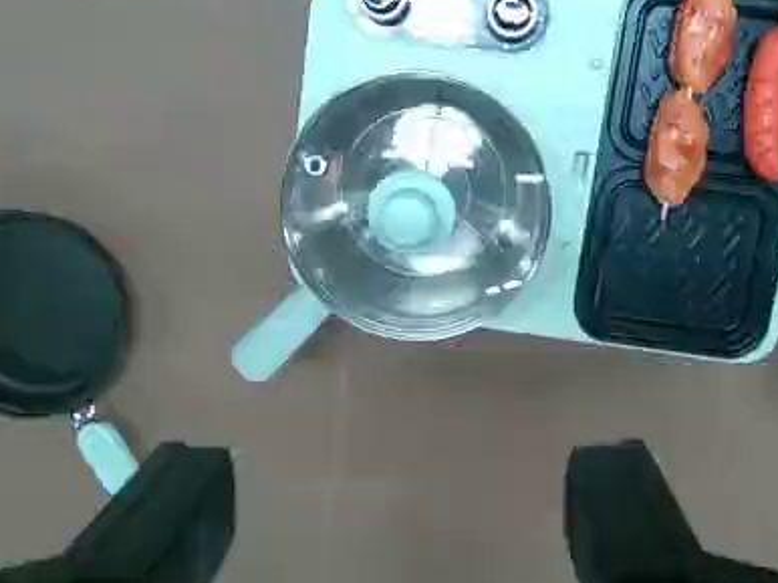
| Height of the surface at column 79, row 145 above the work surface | 0.0 centimetres |
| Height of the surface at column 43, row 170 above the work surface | 0.0 centimetres |
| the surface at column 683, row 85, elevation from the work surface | 6.7 centimetres |
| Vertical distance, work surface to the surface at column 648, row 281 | 5.1 centimetres |
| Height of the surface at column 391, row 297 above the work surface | 14.8 centimetres |
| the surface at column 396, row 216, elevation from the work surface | 17.4 centimetres |
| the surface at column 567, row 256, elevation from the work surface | 5.2 centimetres |
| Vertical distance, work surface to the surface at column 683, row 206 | 5.3 centimetres |
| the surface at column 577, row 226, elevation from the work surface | 5.2 centimetres |
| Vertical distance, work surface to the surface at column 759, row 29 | 5.2 centimetres |
